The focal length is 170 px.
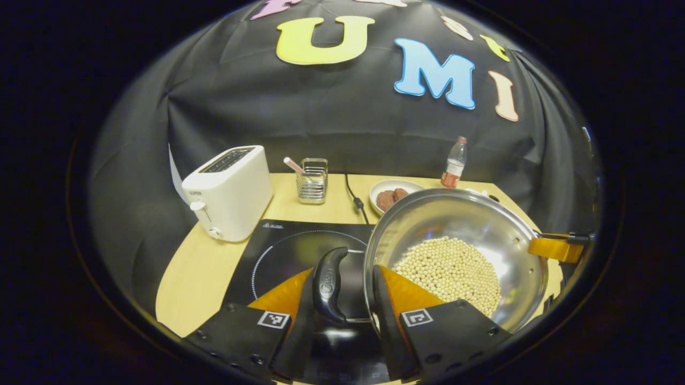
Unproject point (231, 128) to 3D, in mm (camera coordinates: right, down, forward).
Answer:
(-406, -282, 484)

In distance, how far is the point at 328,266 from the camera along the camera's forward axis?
12.6 cm

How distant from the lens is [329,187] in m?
0.558

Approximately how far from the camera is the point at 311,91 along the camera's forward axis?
0.448 m

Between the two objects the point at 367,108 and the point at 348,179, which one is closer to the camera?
the point at 367,108

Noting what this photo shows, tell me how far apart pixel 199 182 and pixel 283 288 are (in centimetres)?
28.9

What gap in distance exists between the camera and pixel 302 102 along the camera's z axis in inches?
18.48

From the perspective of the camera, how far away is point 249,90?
16.06 inches

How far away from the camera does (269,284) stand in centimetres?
20.8

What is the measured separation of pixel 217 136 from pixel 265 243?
54.1 cm

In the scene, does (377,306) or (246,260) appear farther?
(246,260)

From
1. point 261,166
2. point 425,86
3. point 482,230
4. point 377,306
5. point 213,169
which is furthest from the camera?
point 425,86

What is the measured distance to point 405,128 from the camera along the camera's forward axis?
0.540 meters

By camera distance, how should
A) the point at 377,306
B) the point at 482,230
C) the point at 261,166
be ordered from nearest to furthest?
the point at 377,306
the point at 482,230
the point at 261,166

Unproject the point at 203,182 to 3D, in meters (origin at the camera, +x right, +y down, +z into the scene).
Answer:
(-0.259, -0.029, 0.240)

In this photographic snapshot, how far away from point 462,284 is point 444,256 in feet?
0.190

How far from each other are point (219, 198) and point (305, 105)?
42.2cm

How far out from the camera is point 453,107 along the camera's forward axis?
0.475 meters

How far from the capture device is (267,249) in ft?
0.876

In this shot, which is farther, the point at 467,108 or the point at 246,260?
the point at 467,108

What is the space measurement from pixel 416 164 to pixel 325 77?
0.497 meters

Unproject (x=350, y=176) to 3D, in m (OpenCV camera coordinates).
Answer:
(0.032, -0.085, 0.628)

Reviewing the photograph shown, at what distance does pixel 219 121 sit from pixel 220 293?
2.037ft
